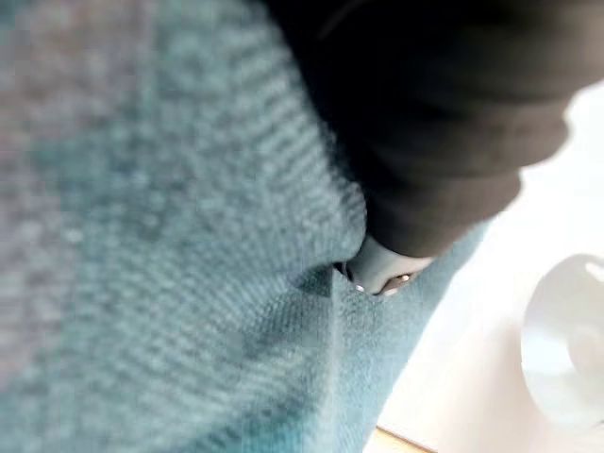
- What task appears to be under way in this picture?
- A gripper seems to be pinching or handling a piece of fabric.
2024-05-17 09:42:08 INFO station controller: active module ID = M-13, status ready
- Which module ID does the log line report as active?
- M-13
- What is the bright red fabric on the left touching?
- The fabric is blue-green, not red; it touches a dark ribbed part with a metallic tip.
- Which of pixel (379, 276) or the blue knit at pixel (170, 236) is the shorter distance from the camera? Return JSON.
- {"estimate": "blue knit at pixel (170, 236)"}
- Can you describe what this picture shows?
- A close-up of blue-green woven fabric against a dark ribbed part with a shiny metallic tip, with a white rounded object on a pale surface at the right.
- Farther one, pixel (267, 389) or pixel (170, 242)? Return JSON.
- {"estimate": "pixel (267, 389)"}
